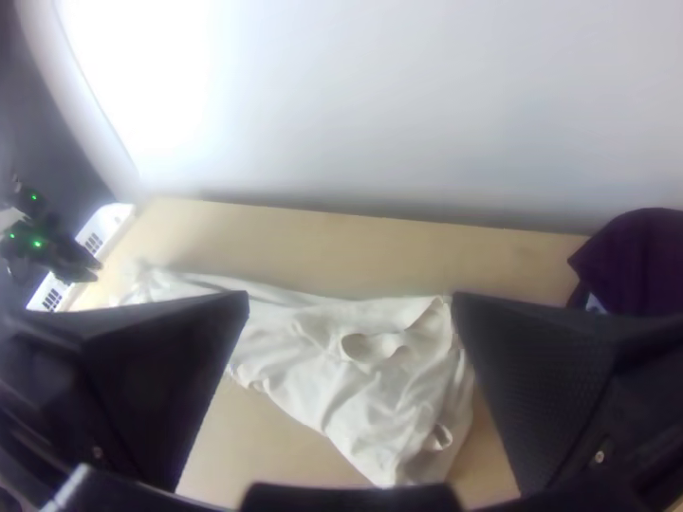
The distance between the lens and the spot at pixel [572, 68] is 30.2 cm.
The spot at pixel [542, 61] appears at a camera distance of 31.8 cm.
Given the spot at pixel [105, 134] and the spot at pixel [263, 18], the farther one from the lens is the spot at pixel [105, 134].
